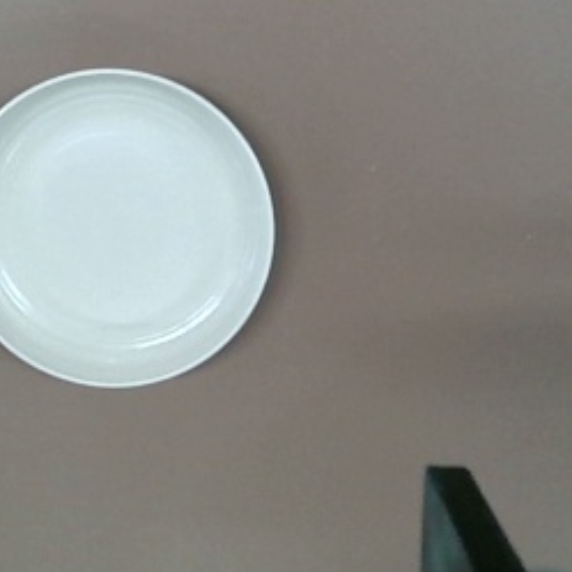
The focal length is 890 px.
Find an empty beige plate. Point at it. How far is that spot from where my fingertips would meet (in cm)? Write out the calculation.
Where the fingertips would meet: pixel (169, 485), depth ≈ 16.4 cm
Empty beige plate: pixel (111, 230), depth ≈ 56.1 cm
Ahead = object depth - fingertip depth = 56.1 - 16.4 = 39.7 cm
Right of the fingertips ≈ -6.3 cm
Down from the fingertips ≈ -1.6 cm
Straight-line distance = sqrt(ahead^2 + right^2 + down^2) = sqrt(39.7^2 + (-6.3)^2 + (-1.6)^2) = 40.2 cm
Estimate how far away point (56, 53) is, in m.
0.550
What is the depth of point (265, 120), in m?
0.553
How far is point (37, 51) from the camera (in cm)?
55.0
